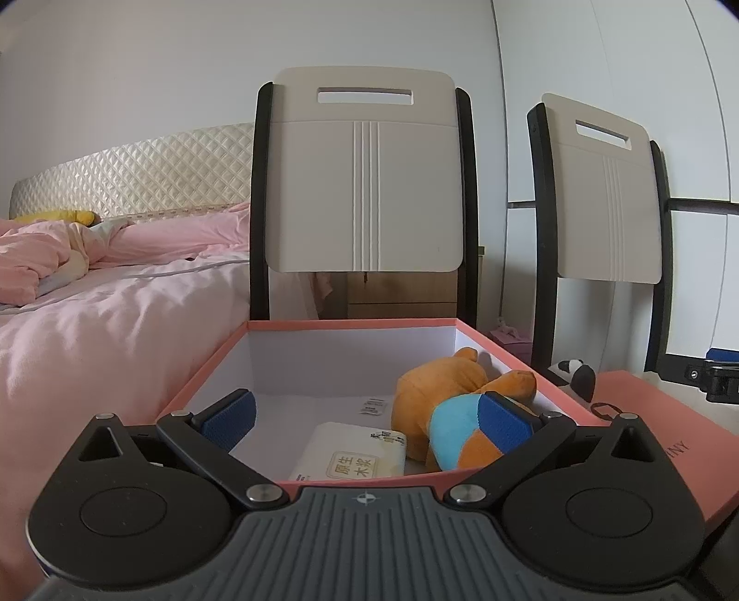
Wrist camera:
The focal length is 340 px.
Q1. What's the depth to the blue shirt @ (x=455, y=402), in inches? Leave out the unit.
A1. 11.0

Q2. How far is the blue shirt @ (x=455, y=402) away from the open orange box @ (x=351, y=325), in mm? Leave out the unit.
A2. 216

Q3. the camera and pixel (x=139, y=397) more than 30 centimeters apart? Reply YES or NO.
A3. NO.

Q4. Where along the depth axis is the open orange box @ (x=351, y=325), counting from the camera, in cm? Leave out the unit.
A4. 46.5

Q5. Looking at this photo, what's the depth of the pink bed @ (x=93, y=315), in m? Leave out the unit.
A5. 0.254

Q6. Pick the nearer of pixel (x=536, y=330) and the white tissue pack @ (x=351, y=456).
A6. white tissue pack @ (x=351, y=456)

